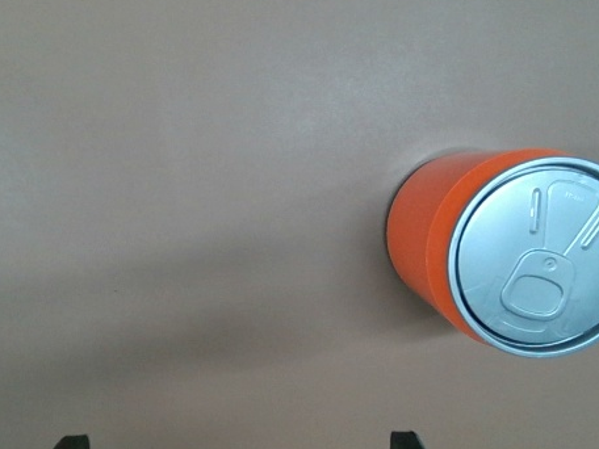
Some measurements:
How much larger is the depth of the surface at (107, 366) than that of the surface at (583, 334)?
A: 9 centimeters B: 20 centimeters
B
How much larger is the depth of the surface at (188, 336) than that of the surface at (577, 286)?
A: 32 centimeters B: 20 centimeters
B
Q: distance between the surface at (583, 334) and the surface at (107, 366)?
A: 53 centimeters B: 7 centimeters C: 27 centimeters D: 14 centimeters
A
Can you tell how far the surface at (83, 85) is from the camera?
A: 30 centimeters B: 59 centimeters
B
